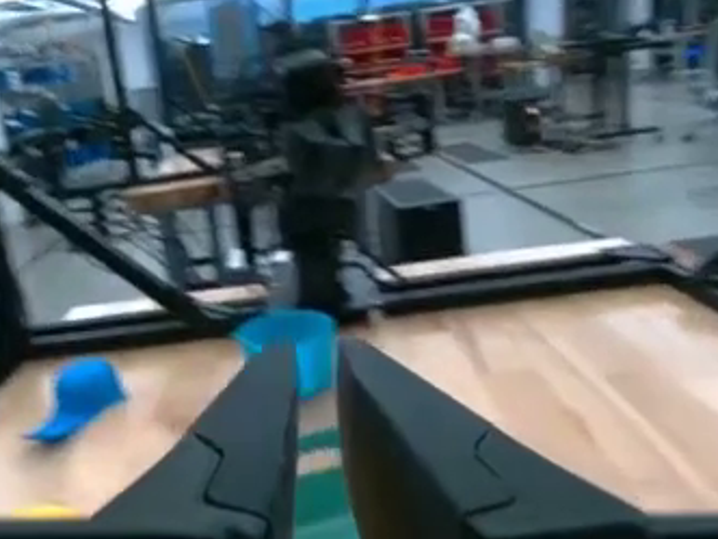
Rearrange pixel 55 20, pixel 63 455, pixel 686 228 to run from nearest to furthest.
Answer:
1. pixel 63 455
2. pixel 686 228
3. pixel 55 20

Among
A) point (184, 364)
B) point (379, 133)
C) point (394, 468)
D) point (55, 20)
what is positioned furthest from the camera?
point (55, 20)

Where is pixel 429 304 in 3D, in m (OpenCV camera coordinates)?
(0.073, 0.037, 0.779)

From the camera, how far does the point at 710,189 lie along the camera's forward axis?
4512mm

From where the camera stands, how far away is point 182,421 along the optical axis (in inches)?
23.09

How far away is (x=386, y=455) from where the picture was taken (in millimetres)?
87

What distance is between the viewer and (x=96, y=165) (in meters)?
2.46

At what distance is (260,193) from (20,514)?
1.031 feet

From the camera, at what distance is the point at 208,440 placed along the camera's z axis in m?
0.07

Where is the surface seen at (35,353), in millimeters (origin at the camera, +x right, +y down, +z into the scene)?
(-371, 97, 758)

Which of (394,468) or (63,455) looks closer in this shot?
(394,468)

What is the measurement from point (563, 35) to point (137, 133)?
158.23 inches

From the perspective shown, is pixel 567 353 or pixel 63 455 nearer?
pixel 63 455

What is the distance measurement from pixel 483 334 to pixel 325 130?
0.860 feet

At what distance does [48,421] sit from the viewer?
0.60m

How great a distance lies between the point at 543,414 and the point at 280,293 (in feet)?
1.10

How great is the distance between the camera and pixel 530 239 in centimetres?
374.3

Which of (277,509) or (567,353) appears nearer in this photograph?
(277,509)

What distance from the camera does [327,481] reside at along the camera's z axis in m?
0.43

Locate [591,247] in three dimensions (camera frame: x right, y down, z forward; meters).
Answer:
(0.287, -0.028, 0.924)

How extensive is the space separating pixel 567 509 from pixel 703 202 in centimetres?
465.1

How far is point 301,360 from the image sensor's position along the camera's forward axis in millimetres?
578

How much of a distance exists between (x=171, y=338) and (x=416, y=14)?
16.748 ft
